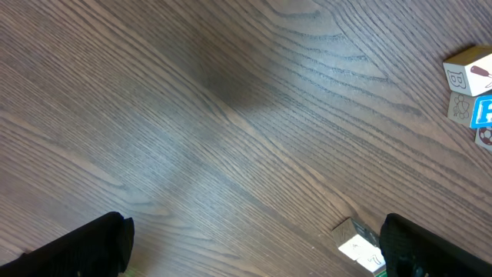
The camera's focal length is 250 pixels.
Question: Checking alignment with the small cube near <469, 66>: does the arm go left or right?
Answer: right

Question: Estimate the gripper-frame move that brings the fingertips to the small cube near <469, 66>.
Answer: 7.3 inches right, 1.4 inches up, 5.6 inches forward.

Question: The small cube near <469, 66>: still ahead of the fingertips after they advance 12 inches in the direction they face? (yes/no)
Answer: No.

